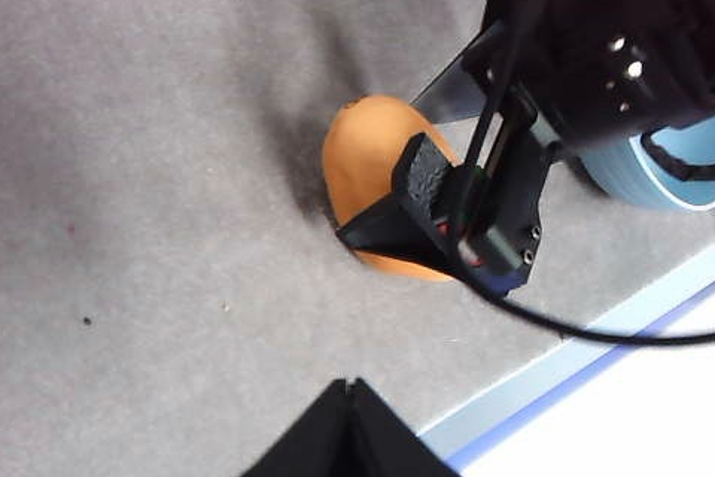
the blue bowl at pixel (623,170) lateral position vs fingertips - right by 15.9 cm
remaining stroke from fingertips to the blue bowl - 28.5 cm
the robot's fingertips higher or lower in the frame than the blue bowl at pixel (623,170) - lower
